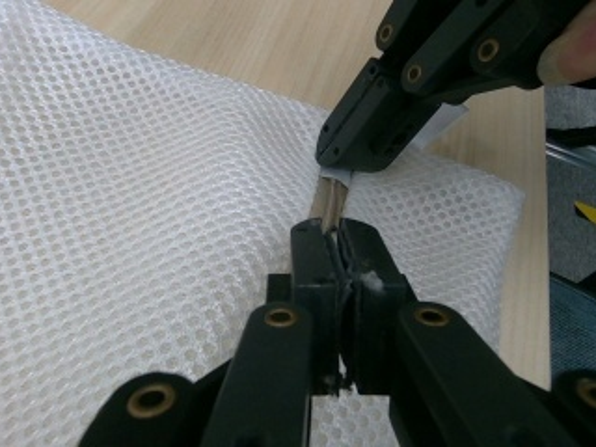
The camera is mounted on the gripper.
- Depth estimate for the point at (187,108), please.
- 15.4 centimeters.
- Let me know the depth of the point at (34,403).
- 10.3 centimeters.
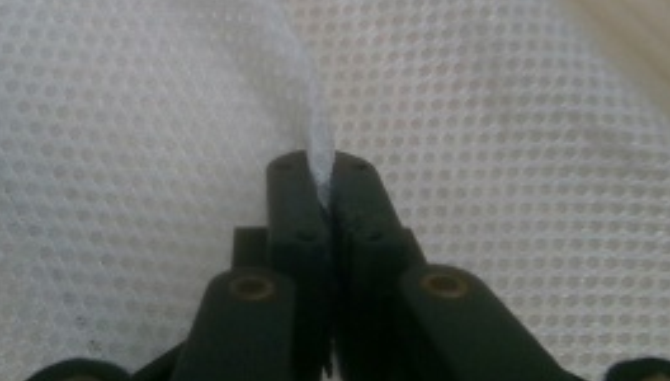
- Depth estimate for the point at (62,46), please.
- 10.3 centimeters.
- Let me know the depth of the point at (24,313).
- 9.3 centimeters.
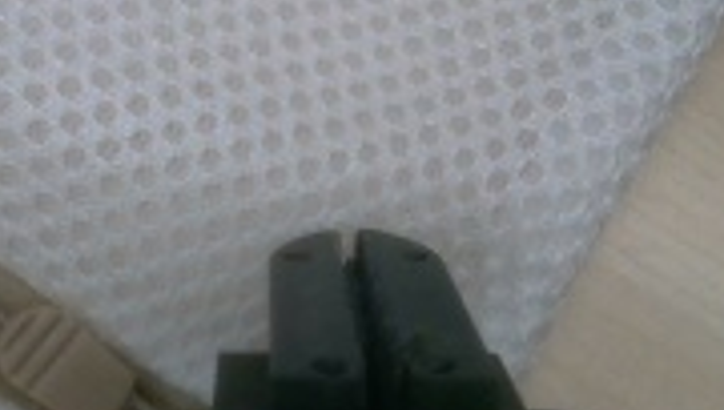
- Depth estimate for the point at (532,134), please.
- 11.2 centimeters.
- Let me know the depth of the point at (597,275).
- 11.8 centimeters.
